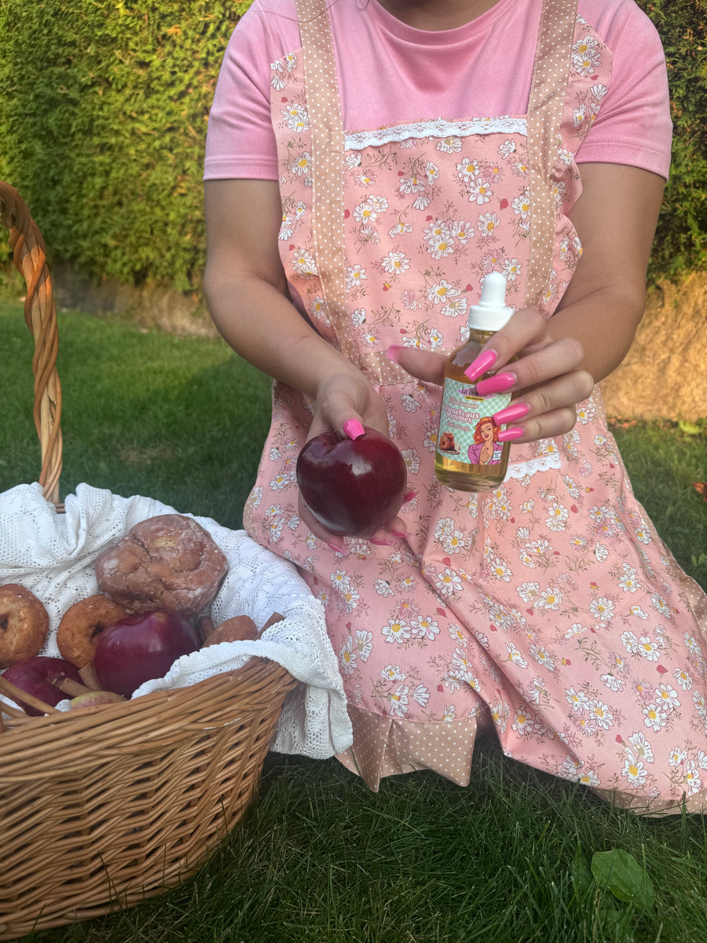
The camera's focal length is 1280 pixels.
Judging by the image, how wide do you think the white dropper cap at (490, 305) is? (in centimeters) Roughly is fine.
About 3 cm.
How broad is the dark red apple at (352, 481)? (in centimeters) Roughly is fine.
About 8 cm.
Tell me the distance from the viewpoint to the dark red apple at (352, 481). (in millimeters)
About 853 mm.
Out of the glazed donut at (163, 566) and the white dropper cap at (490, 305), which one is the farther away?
The glazed donut.
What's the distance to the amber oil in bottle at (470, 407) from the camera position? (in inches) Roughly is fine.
About 33 in.
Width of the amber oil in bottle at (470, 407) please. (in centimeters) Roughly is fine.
About 4 cm.
